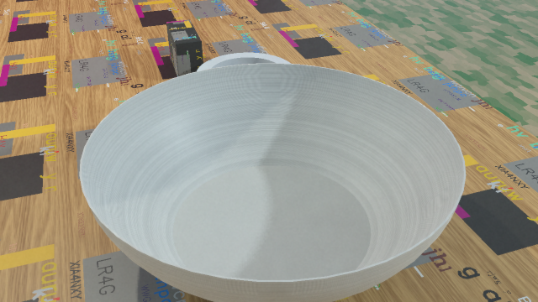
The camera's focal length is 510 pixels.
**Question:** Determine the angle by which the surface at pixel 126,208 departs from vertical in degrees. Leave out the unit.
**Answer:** 40

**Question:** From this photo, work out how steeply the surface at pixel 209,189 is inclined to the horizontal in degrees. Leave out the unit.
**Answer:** 0

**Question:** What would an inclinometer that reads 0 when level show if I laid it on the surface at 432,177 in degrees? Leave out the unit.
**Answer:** 61

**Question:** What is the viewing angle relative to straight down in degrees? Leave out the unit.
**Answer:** 56

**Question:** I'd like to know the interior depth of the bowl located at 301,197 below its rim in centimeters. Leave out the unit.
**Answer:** 6.8

